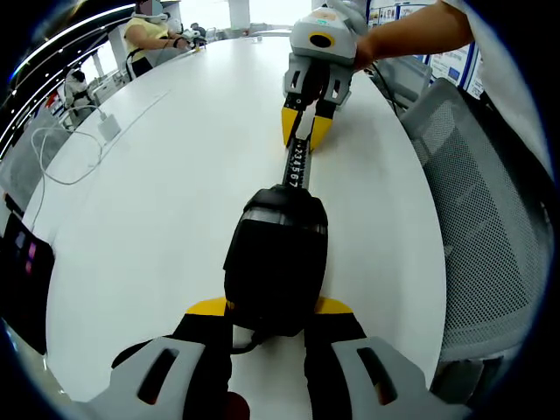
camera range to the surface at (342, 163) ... 220 millimeters
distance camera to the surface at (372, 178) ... 208 millimeters
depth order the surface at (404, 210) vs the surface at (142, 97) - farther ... the surface at (142, 97)
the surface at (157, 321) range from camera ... 125 millimeters
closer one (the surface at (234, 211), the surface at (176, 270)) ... the surface at (176, 270)
